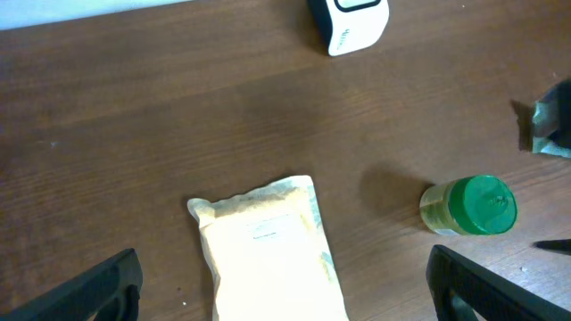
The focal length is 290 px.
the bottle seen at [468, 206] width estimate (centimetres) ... 6.1
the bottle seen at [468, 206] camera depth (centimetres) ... 30.6
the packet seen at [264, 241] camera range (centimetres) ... 32.5
